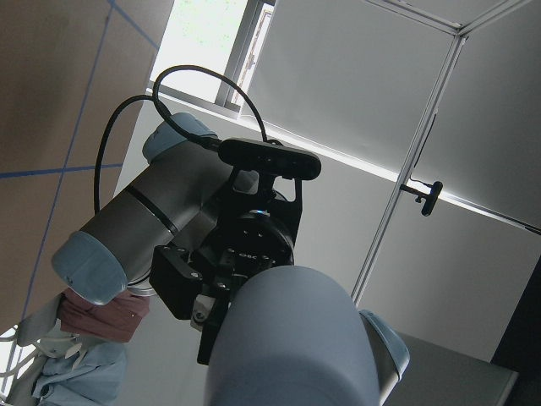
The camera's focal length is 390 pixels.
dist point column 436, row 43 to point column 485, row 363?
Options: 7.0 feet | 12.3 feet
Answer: 7.0 feet
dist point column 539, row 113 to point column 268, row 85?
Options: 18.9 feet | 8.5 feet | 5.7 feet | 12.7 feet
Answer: 5.7 feet
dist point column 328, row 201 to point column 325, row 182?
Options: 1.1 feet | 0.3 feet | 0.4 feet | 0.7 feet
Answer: 0.4 feet
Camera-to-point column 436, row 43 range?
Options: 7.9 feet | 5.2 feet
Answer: 7.9 feet
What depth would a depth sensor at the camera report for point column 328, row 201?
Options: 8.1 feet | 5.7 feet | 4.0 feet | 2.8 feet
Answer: 8.1 feet
